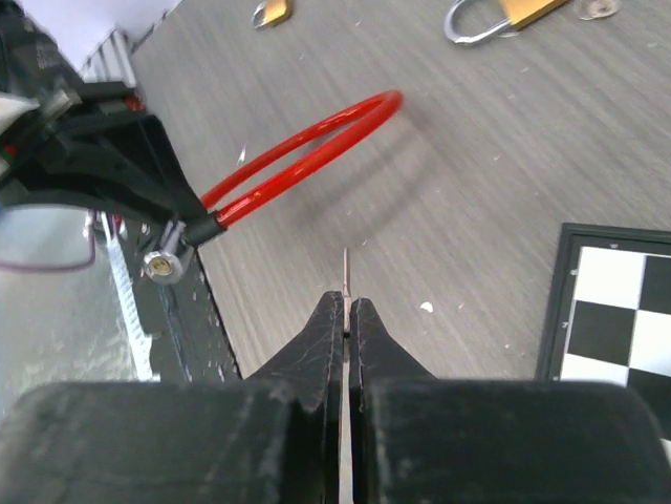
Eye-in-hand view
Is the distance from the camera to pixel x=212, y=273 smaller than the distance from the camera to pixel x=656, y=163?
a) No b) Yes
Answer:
a) No
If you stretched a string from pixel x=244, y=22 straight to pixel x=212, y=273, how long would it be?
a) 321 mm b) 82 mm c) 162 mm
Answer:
a) 321 mm
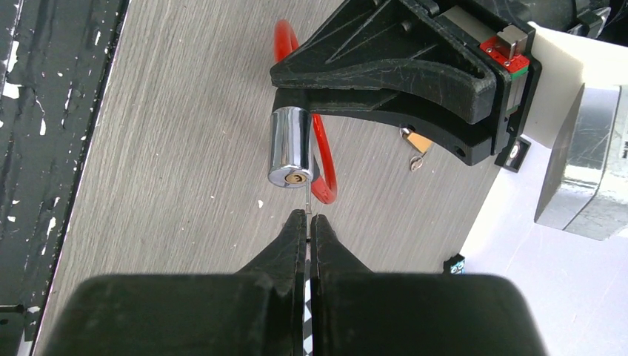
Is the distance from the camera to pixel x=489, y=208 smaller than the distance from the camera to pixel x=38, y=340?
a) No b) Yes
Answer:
a) No
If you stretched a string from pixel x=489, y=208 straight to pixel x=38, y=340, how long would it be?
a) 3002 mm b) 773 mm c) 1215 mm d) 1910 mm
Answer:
b) 773 mm
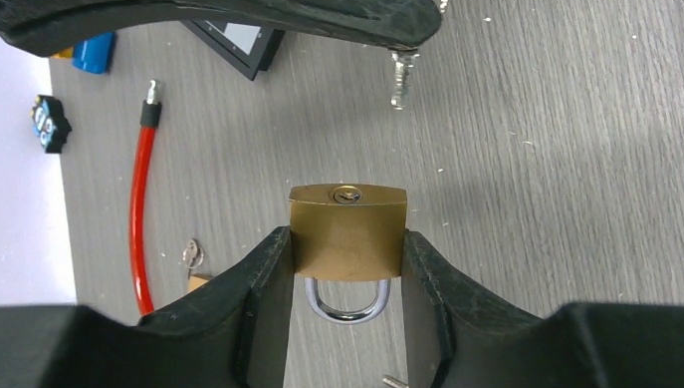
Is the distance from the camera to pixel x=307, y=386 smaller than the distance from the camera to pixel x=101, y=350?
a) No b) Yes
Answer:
a) No
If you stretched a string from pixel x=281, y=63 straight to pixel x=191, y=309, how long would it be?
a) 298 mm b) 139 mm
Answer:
a) 298 mm
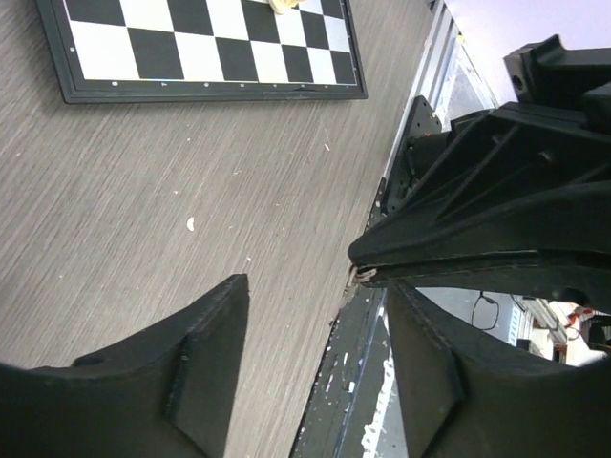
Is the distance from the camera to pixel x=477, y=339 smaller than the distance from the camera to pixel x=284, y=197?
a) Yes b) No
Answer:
a) Yes
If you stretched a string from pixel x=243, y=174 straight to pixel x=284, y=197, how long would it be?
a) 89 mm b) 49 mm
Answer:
b) 49 mm
